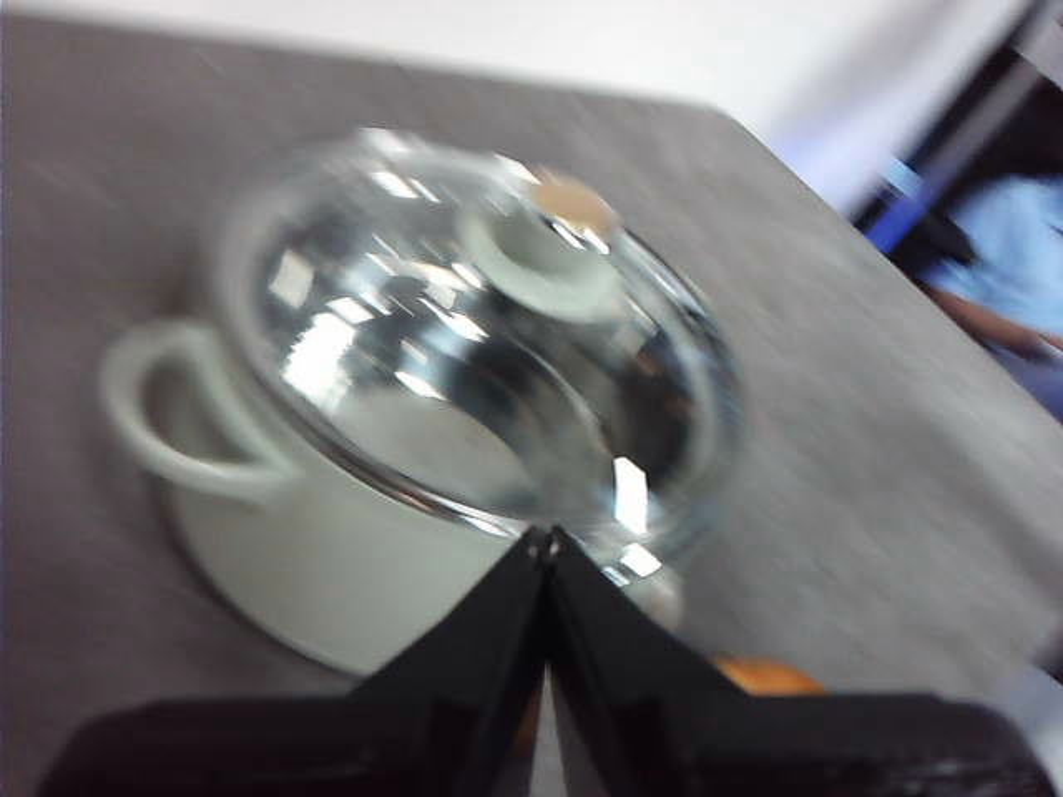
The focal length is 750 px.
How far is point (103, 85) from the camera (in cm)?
53.3
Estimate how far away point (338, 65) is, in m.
0.692
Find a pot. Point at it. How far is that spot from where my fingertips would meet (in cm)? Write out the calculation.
Where the fingertips would meet: pixel (549, 580), depth ≈ 12.3 cm
Pot: pixel (311, 415), depth ≈ 24.0 cm
Ahead = object depth − fingertip depth = 24.0 − 12.3 = 11.7 cm
Right of the fingertips ≈ -7.5 cm
Down from the fingertips ≈ -2.4 cm
Distance = √(ahead² + right² + down²) = √(11.7² + (-7.5)² + (-2.4)²) = 14.1 cm
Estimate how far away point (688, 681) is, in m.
0.081
